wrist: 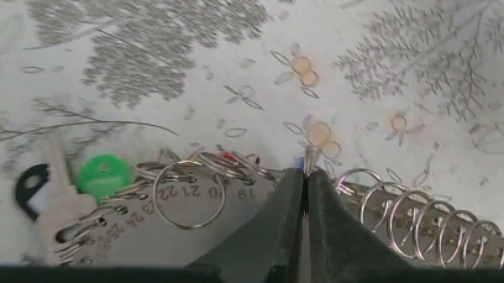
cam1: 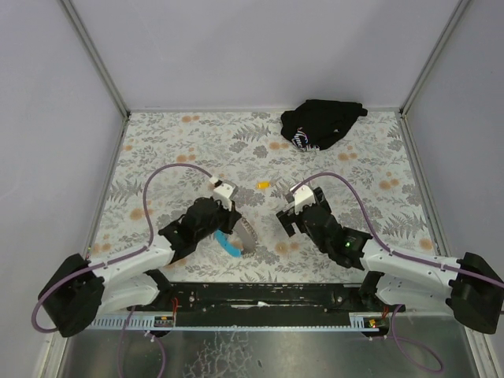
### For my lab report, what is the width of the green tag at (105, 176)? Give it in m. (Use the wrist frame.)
Probably around 0.023 meters.

